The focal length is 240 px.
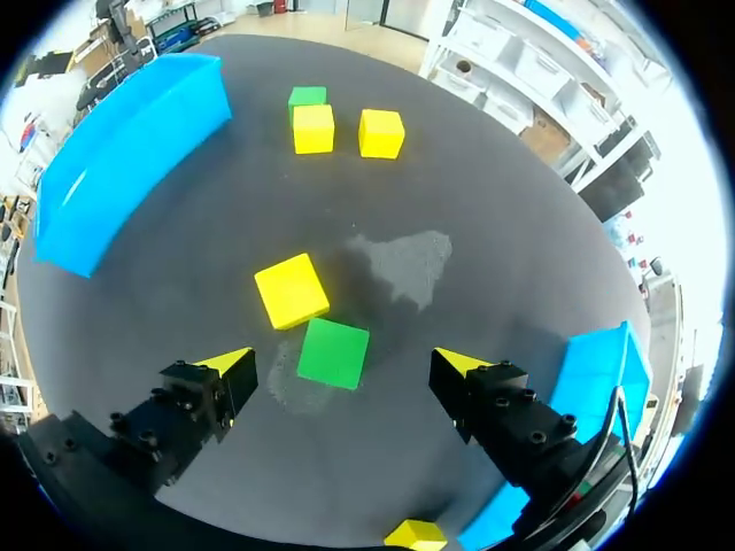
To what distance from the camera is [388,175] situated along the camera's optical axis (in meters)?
0.176

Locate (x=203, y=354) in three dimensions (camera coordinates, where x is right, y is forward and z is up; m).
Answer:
(-0.093, 0.125, -0.054)

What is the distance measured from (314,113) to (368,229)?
0.326 feet

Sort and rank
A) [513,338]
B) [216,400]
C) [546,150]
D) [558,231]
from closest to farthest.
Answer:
[216,400] → [513,338] → [558,231] → [546,150]

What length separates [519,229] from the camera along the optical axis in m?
0.175

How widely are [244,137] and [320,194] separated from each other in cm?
9.9

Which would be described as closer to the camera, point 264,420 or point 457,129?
point 264,420

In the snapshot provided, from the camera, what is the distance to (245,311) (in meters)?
0.136

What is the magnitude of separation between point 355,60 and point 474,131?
0.186 meters

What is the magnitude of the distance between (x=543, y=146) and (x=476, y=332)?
1.552m

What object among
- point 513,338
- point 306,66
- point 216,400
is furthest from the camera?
point 306,66

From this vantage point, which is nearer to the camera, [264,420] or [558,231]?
[264,420]

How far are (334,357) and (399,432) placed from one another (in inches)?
2.83

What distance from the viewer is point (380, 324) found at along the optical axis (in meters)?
0.141

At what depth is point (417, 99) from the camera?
0.709ft

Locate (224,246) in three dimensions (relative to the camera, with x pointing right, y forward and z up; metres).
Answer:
(-0.086, 0.147, 0.014)

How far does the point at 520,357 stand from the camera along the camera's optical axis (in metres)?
0.141

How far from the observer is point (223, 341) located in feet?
0.423

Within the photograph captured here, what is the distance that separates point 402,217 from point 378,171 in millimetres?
43

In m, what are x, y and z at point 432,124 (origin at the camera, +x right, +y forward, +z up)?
(0.079, 0.203, 0.143)

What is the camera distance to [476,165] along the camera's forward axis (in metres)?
0.191

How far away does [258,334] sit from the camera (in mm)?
133

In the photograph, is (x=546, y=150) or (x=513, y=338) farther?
(x=546, y=150)
